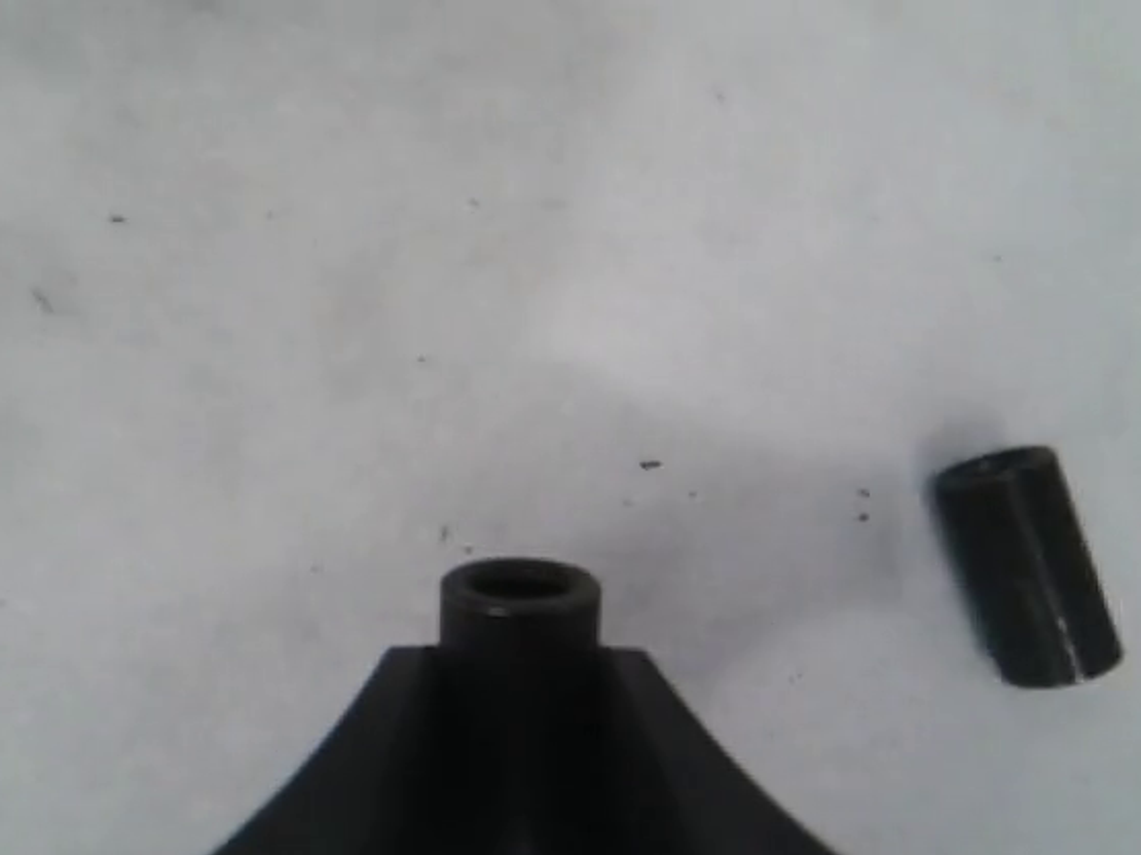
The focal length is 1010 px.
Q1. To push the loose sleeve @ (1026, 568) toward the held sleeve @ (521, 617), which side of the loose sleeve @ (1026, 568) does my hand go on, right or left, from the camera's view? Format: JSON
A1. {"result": "right"}

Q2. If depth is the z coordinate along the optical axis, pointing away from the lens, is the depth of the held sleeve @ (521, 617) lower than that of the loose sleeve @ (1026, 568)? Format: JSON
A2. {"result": "yes"}

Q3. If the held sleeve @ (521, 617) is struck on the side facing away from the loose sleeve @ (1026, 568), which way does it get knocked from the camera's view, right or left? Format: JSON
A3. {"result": "right"}

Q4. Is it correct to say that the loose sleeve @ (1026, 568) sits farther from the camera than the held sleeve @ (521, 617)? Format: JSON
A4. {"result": "yes"}

